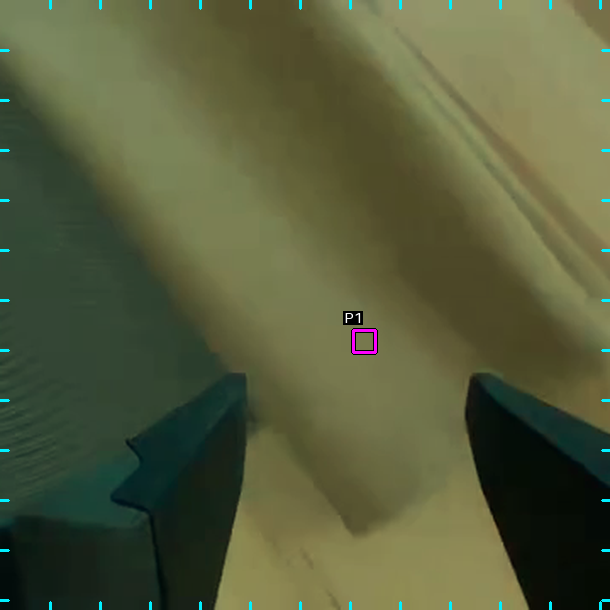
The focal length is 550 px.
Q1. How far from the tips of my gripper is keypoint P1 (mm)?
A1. Measured at the fingertips, my distance to keypoint P1 is 81 millimeters.

